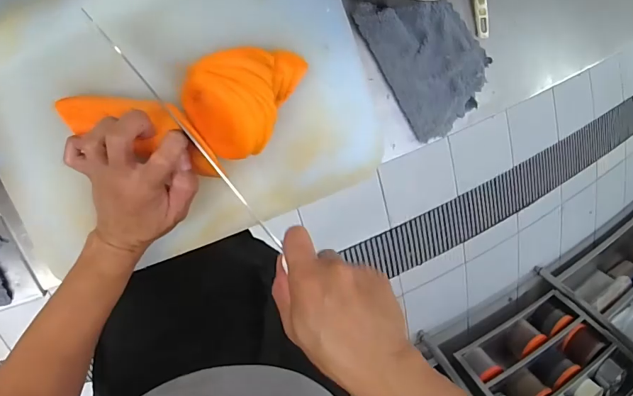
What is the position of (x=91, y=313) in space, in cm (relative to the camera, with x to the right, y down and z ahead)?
(-19.2, 10.6, 33.9)

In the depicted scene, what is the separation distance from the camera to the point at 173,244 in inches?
17.39

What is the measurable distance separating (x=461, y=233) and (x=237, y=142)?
4.792ft

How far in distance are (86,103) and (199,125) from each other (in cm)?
10.8

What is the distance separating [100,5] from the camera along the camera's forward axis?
338 mm

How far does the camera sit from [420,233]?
1.61 meters

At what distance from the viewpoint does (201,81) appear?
37.8 centimetres

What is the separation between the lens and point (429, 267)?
5.416 feet

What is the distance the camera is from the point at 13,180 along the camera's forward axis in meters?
0.36

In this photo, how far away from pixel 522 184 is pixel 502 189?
0.480 ft

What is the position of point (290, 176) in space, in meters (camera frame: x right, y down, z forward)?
(-0.027, -0.022, 0.454)

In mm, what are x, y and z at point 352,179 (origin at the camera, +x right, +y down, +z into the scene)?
(39, -19, 477)

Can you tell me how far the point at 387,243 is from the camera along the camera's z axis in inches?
62.37

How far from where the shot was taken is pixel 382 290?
0.33 meters

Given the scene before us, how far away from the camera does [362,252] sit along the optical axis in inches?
62.15

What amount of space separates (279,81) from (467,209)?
4.662 feet
